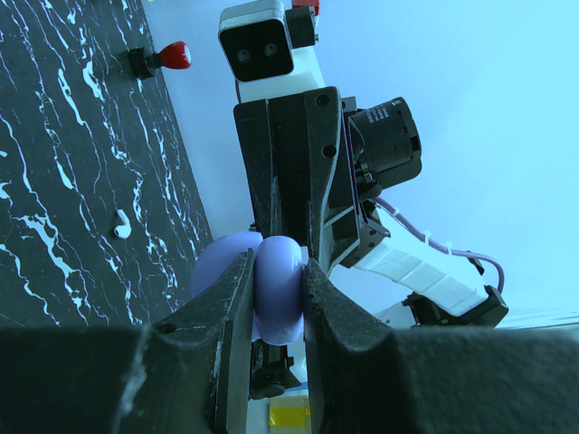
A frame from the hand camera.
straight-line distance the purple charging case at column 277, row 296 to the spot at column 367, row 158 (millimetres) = 193
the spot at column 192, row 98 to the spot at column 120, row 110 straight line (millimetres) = 230
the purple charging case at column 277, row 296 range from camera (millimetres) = 135
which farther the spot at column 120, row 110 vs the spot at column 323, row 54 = spot at column 323, row 54
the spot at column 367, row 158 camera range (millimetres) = 295
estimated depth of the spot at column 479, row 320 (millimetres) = 426
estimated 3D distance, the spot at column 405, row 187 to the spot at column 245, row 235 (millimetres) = 622
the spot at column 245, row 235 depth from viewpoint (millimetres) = 156
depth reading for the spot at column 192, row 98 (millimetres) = 643
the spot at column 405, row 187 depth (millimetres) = 714
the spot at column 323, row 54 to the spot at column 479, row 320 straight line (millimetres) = 483
